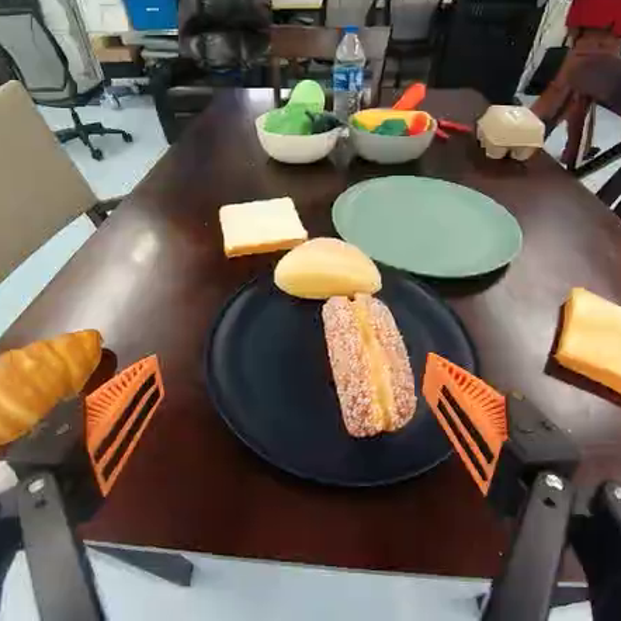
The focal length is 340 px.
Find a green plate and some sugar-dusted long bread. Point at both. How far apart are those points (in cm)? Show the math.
Green plate: at (425, 226), depth ≈ 47.3 cm
Sugar-dusted long bread: at (368, 354), depth ≈ 26.4 cm
Gap across the image ≈ 19.1 cm
Depth gap = 47.3 - 26.4 = 20.9 cm
Distance = √(gap across the image² + depth gap²) = √(19.1² + 20.9²) = 28.3 cm
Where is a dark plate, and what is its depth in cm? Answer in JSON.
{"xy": [271, 389], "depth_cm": 29.9}
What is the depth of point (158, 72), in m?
2.233
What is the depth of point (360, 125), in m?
0.640
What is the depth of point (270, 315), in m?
0.362
